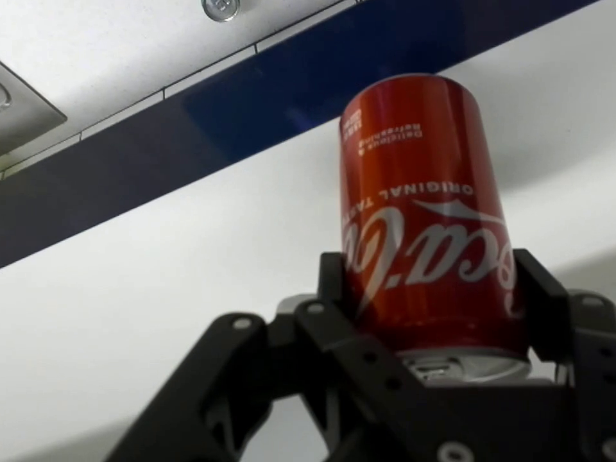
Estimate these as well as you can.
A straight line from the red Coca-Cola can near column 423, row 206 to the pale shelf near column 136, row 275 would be 185 mm long.
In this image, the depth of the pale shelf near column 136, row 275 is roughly 269 mm.
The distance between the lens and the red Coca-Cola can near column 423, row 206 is 142 mm.
